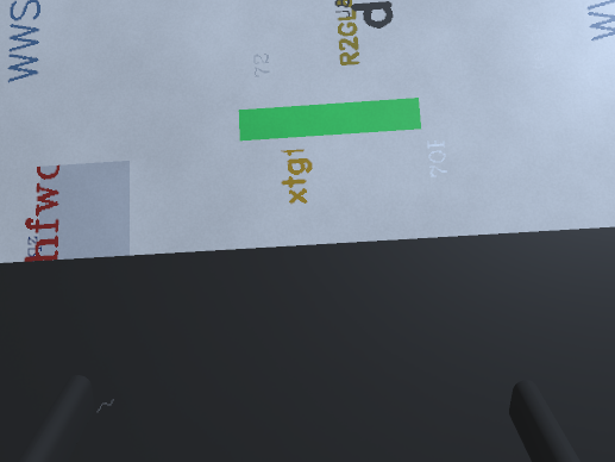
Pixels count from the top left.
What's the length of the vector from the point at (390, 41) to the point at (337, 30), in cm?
1.9 cm.

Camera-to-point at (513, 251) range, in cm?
17.9 cm.

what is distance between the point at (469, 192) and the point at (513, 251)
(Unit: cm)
2.3 cm.

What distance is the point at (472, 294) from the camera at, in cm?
17.8 cm.

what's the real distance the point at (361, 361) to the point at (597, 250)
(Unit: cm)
8.2 cm.

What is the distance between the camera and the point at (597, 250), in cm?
17.8 cm.

